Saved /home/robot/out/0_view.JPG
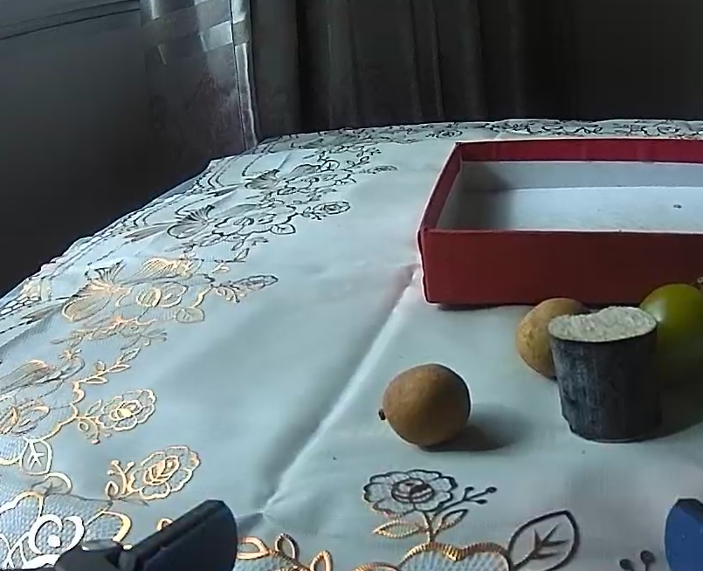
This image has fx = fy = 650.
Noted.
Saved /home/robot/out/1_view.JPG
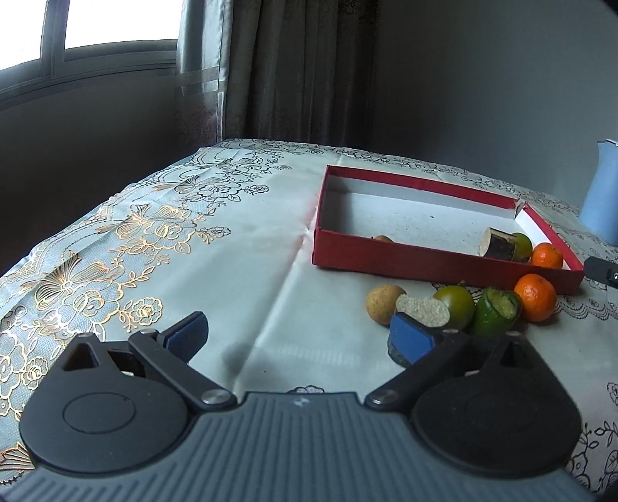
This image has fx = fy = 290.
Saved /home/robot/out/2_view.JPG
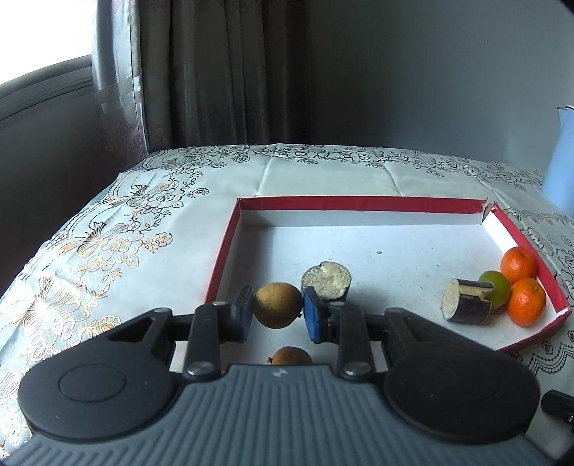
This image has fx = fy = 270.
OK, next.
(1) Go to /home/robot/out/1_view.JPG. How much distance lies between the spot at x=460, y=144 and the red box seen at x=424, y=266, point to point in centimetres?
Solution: 114.3 cm
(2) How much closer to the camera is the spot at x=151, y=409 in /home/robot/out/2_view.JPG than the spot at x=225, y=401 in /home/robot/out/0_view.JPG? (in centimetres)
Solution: 19.5 cm
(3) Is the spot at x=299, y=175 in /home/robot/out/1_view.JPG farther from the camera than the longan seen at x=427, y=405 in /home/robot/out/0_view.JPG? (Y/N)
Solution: Y
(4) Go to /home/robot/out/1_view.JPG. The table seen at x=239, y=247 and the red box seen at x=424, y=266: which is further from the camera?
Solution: The table
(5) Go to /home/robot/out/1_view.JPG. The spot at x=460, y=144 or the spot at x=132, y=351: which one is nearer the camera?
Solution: The spot at x=132, y=351
